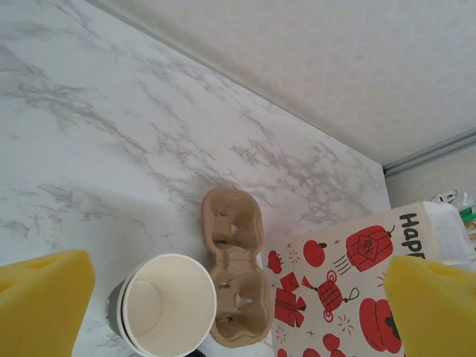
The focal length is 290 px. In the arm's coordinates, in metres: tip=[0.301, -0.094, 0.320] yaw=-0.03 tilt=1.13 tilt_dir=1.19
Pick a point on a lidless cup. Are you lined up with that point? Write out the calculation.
Lidless cup: pixel (168, 305)
Where the gripper would land, going straight down: (73, 310)
Gap right in the image ≈ 0.094 m
Gap up in the image ≈ 0.011 m
Image right, in the arm's axes = (cos(yaw), sin(yaw)) = (cos(-0.03), sin(-0.03)) = (1.000, -0.030)
Image up, in the arm's axes = (-sin(yaw), cos(yaw)) = (0.030, 1.000)
Move = gap right × image right + gap up × image up = 0.094 × (1.000, -0.030) + 0.011 × (0.030, 1.000) = (0.094, 0.008) m
New position = tip + move = (0.301, -0.094) + (0.094, 0.008) = (0.395, -0.086) m
Distance to move = √(0.094² + 0.008²) = 0.094 m
Lined up (within 0.02 m)? 0.094 ≥ 0.02, so no
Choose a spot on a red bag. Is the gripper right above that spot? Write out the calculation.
Red bag: pixel (349, 275)
Where the gripper would land, going straight down: (73, 310)
Gap right in the image ≈ 0.276 m
Gap up in the image ≈ 0.049 m
Image right, in the arm's axes = (cos(yaw), sin(yaw)) = (cos(-0.03), sin(-0.03)) = (1.000, -0.030)
Image up, in the arm's axes = (-sin(yaw), cos(yaw)) = (0.030, 1.000)
Move = gap right × image right + gap up × image up = 0.276 × (1.000, -0.030) + 0.049 × (0.030, 1.000) = (0.277, 0.041) m
New position = tip + move = (0.301, -0.094) + (0.277, 0.041) = (0.578, -0.053) m
Distance to move = √(0.277² + 0.041²) = 0.280 m
Lined up (within 0.02 m)? 0.280 ≥ 0.02, so no
